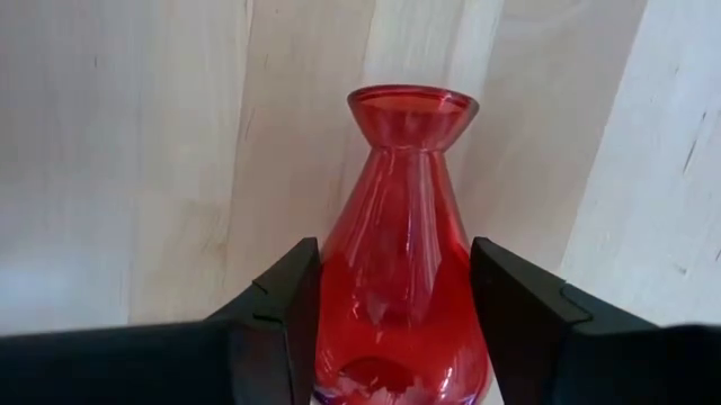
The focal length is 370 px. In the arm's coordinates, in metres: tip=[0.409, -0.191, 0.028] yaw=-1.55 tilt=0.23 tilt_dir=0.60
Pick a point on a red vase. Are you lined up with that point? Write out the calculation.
Red vase: at (401, 354)
Spot straight below the gripper: (394, 262)
Error right in the image: about 0.004 m
Error up in the image: about -0.020 m
Image right, in the arm's axes = (cos(yaw), sin(yaw)) = (cos(-1.55), sin(-1.55)) = (0.021, -1.000)
Image up, in the arm's axes = (-sin(yaw), cos(yaw)) = (1.000, 0.021)
Move = error right * image right + error up * image up = 0.004 * (0.021, -1.000) + (-0.020) * (1.000, 0.021) = (-0.020, -0.004) m
Target = tip + move = (0.409, -0.191) + (-0.020, -0.004) = (0.389, -0.195) m
Distance to move = sqrt((-0.020)^2 + (-0.004)^2) = 0.02040 m
Lined up (within 0.02 m)? 0.02040 >= 0.02, so no
